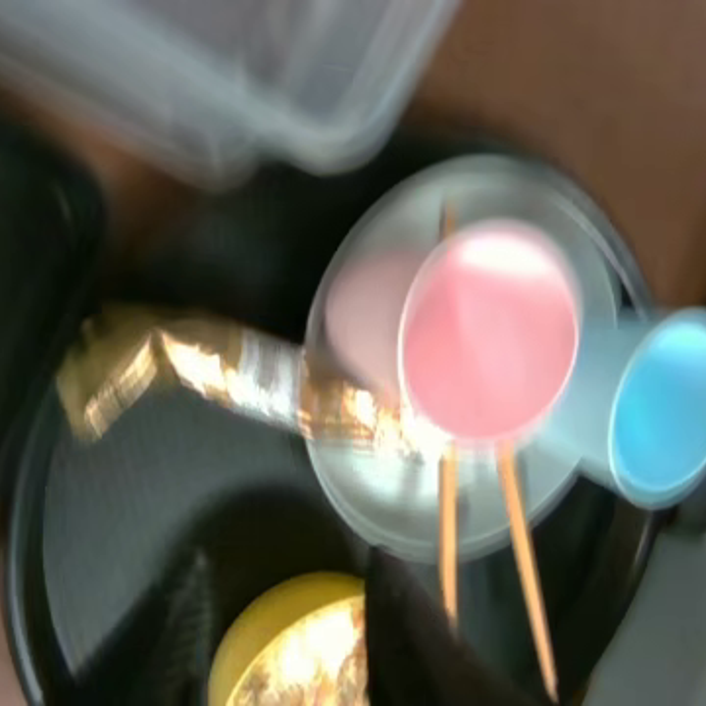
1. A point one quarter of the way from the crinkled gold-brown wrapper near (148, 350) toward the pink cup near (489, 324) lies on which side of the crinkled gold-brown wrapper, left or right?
Right.
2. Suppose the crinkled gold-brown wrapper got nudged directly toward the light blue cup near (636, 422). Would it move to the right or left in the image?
Right.
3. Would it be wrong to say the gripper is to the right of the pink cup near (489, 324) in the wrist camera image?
Yes.
